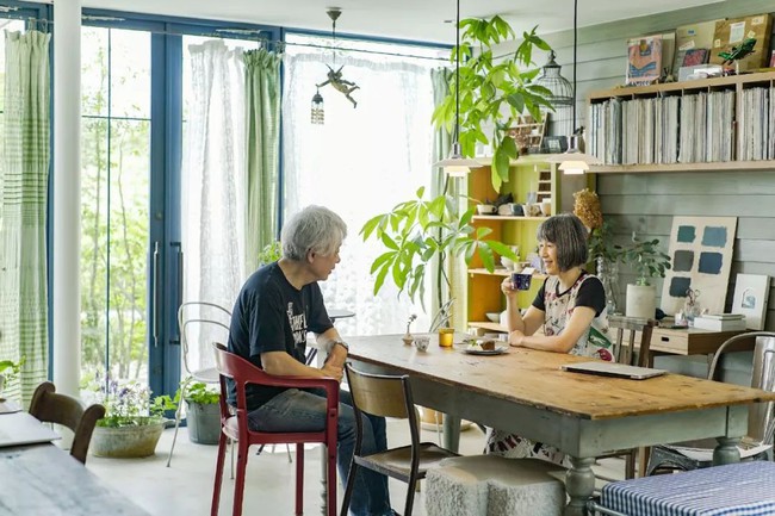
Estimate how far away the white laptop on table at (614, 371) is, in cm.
401.6
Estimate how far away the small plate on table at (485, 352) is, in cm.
452.0
